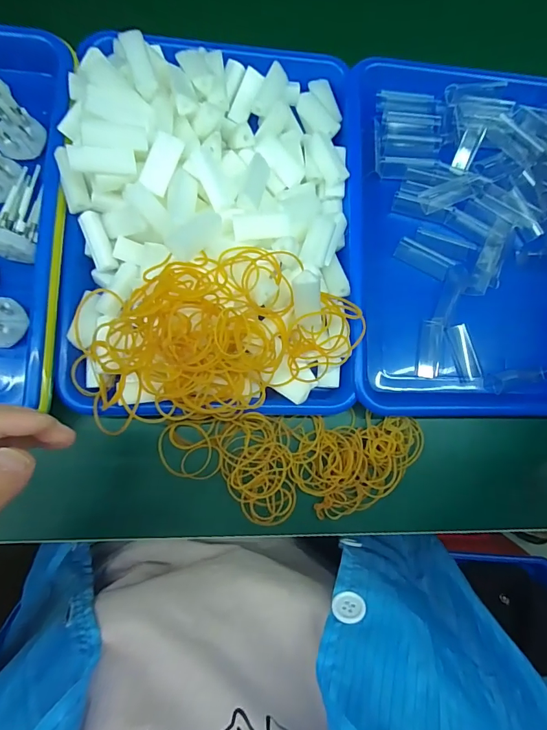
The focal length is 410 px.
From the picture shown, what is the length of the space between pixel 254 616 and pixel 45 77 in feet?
1.502

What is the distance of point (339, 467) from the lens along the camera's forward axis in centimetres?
34.5

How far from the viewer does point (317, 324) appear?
337 mm

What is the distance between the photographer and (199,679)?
0.719 ft

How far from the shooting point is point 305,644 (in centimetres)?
23.8

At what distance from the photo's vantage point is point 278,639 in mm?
241

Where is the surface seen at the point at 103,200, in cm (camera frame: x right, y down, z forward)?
(-13.2, -13.0, 33.4)

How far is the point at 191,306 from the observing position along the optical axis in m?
0.291

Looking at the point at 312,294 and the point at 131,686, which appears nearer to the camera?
the point at 131,686

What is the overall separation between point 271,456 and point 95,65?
12.74 inches

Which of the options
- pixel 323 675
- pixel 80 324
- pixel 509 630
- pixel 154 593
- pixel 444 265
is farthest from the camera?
pixel 509 630

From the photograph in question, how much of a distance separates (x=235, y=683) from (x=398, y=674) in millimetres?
86

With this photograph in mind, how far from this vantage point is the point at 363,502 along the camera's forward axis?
35.4 cm

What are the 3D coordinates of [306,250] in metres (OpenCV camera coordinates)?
(0.029, -0.093, 0.332)

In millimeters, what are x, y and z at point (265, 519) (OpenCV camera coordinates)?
(-6, 132, 347)

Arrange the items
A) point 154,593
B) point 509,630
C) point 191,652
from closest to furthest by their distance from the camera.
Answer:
point 191,652
point 154,593
point 509,630

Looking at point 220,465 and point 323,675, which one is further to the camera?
point 220,465

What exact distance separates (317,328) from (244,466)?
133mm

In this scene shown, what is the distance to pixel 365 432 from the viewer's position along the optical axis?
0.352 meters

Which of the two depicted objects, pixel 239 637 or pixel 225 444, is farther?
pixel 225 444

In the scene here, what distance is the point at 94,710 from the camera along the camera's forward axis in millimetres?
203

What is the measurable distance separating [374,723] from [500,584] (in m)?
0.542

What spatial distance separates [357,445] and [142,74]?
0.344 m
